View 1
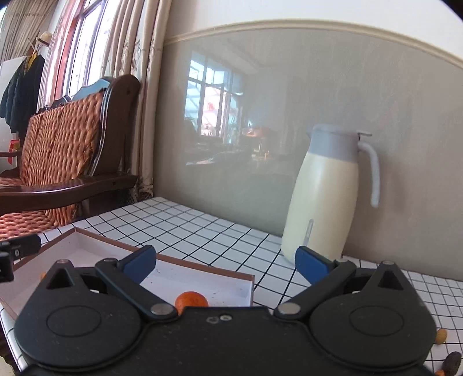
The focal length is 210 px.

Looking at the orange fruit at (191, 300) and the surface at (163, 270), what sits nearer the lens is the orange fruit at (191, 300).
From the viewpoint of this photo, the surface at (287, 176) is 51 centimeters away.
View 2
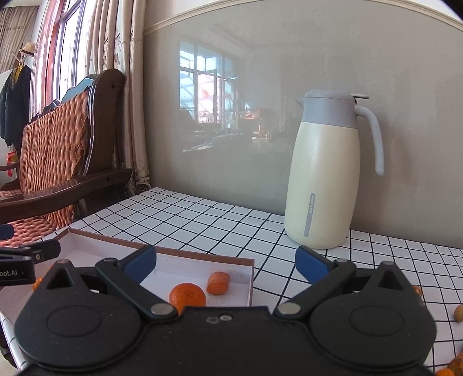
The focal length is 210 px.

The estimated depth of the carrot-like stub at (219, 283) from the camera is 25 centimeters.
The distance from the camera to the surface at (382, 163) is 27 centimeters.
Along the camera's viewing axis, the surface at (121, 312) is 5 centimeters out.
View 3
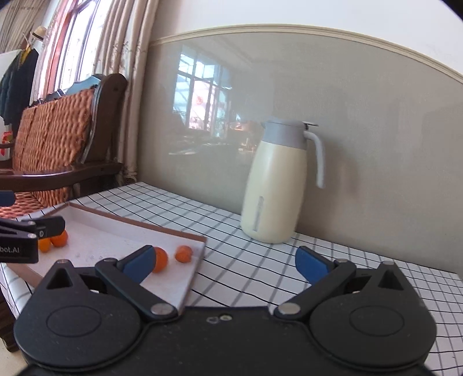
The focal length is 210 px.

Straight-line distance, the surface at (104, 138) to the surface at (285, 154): 62 centimeters.
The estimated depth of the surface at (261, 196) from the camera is 44 centimeters.
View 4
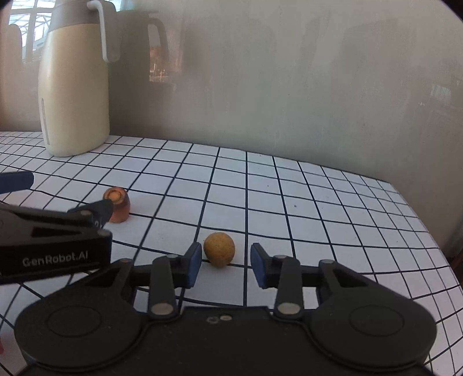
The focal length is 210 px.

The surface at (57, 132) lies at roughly 25 centimeters from the camera.
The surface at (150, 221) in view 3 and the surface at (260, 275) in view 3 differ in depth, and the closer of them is the surface at (260, 275) in view 3.
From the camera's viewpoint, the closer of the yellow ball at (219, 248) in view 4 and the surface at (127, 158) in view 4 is the yellow ball at (219, 248) in view 4.
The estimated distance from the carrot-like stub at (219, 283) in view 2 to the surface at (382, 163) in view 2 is 30 centimeters.
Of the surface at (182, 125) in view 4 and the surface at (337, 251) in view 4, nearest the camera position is the surface at (337, 251) in view 4.
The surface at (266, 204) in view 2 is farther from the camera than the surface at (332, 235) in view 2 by 19 centimeters.
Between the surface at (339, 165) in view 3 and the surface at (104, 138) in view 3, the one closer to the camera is the surface at (339, 165) in view 3.
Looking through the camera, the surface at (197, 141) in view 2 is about 58 centimeters away.
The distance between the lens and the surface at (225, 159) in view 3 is 62 centimeters.
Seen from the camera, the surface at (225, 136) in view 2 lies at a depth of 54 centimeters.
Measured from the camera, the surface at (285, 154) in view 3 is 42 centimeters away.
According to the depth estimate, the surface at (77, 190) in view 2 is 47 centimeters from the camera.
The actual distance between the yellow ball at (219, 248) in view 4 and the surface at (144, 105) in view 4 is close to 33 centimeters.
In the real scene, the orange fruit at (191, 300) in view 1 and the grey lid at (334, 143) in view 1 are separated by 32 centimeters, point to point.
